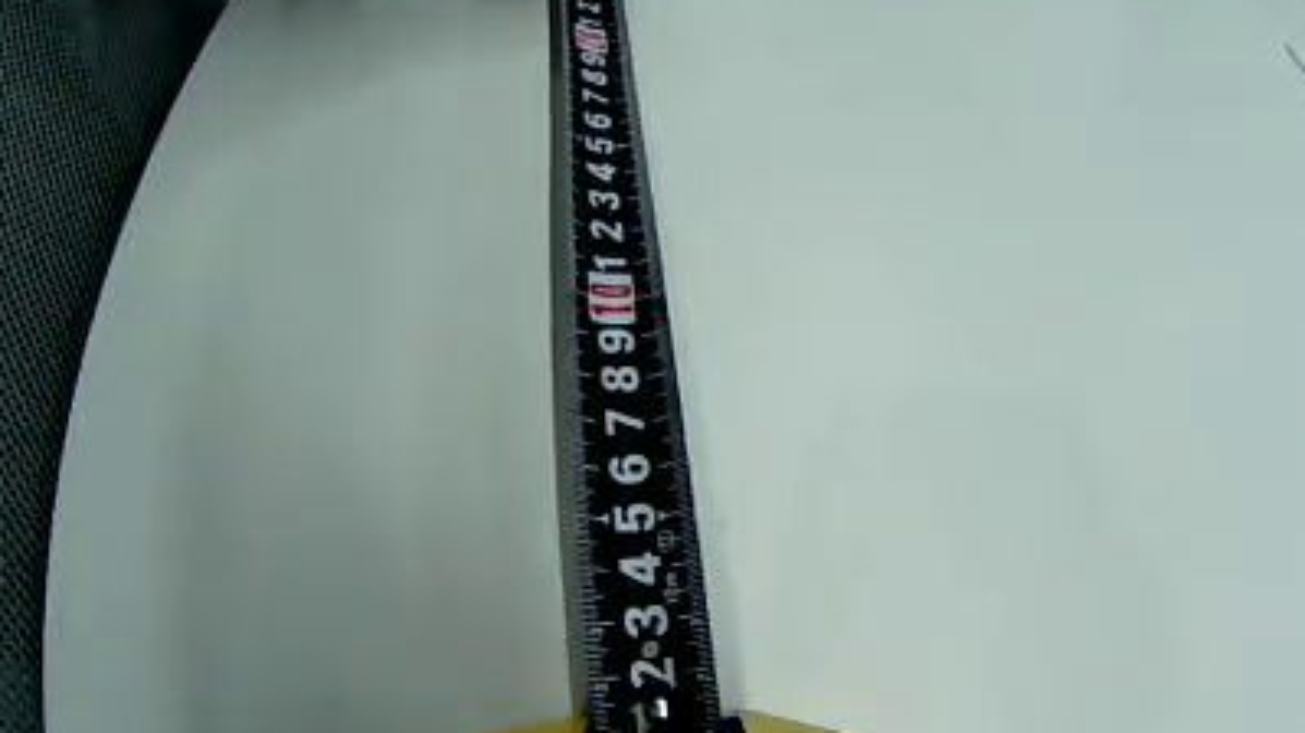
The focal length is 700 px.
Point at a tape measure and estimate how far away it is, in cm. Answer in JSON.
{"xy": [632, 548], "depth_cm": 12.7}
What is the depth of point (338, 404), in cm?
15.7
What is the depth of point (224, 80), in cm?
21.6
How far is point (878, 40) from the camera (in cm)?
20.9
